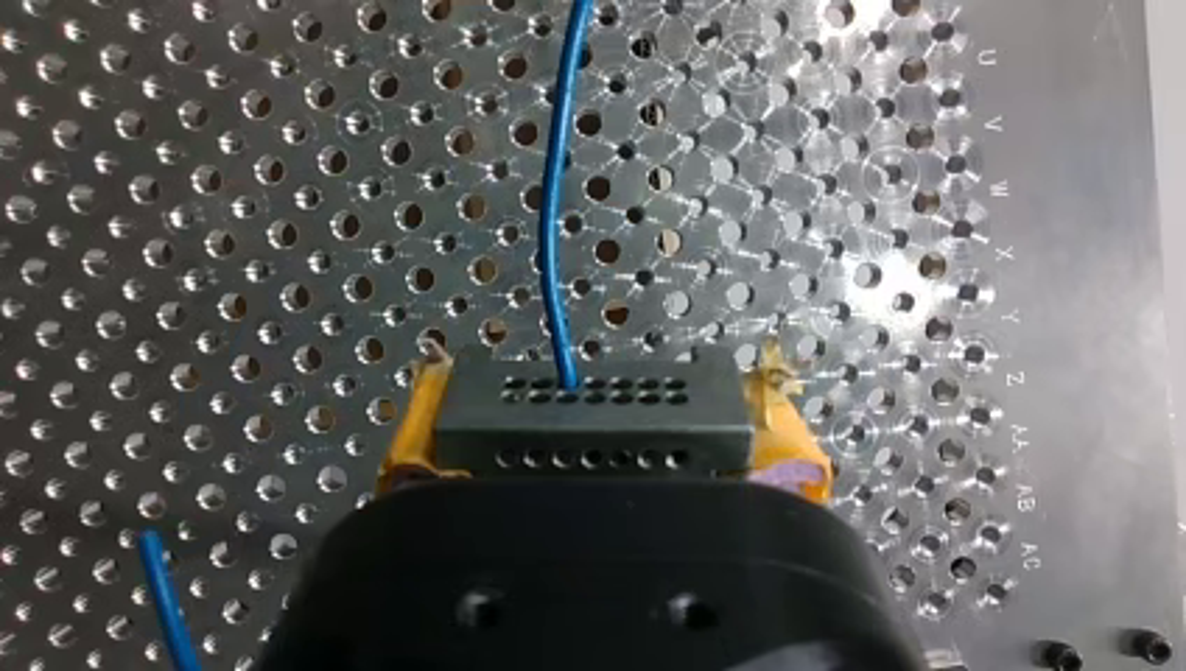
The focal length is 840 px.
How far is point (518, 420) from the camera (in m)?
0.111
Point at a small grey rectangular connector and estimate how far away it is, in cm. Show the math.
Location: (653, 417)
Edge pixels: (440, 412), (745, 412)
Apparent size = 745 − 440 = 305 px
Actual size ≈ 4.1 cm
Depth = focal length × actual size ÷ apparent size = 840 × 4.1 ÷ 305 = 11.3 cm
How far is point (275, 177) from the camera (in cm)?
26.5
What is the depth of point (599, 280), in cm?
26.4
